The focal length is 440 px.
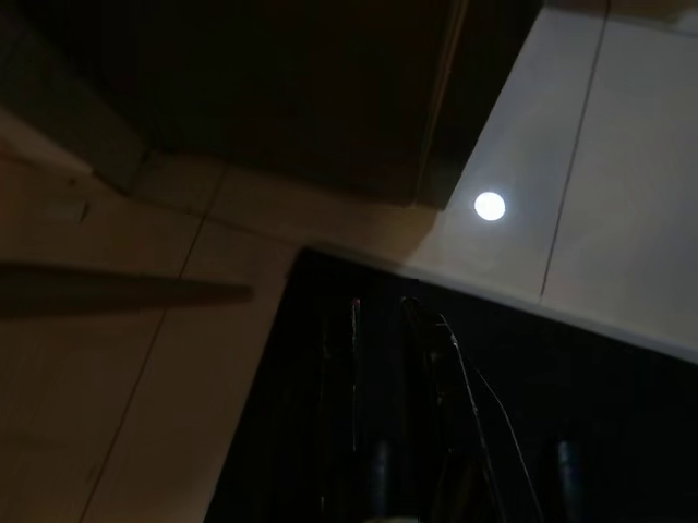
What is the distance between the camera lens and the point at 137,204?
798 mm

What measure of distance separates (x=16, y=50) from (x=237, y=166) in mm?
362

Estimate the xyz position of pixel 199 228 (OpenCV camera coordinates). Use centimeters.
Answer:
(-27.2, -6.3, 77.8)

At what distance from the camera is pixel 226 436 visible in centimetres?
67.0

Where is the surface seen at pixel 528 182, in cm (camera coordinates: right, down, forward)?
(30.0, -13.7, 73.7)

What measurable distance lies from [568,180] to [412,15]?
524 millimetres

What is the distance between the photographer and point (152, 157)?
0.819 metres

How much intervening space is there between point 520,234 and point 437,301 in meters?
0.178

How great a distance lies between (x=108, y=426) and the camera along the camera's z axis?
2.281 ft

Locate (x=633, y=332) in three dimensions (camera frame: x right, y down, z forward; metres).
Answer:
(0.433, 0.107, 0.666)

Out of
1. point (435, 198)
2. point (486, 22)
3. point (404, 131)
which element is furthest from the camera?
point (435, 198)

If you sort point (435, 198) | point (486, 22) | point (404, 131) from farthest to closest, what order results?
point (435, 198)
point (404, 131)
point (486, 22)

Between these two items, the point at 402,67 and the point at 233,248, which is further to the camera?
the point at 233,248

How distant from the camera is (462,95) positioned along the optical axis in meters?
0.399

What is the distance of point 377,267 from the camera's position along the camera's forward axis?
0.724m

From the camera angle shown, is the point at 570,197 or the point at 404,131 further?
the point at 570,197

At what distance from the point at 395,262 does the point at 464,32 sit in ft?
1.413

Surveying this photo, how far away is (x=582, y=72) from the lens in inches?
31.08

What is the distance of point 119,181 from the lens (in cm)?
77.7

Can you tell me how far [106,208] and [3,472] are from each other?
46.5cm

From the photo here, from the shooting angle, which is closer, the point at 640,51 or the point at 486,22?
the point at 486,22

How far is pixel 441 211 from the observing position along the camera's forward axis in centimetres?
73.5

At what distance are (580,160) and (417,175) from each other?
34.5 centimetres
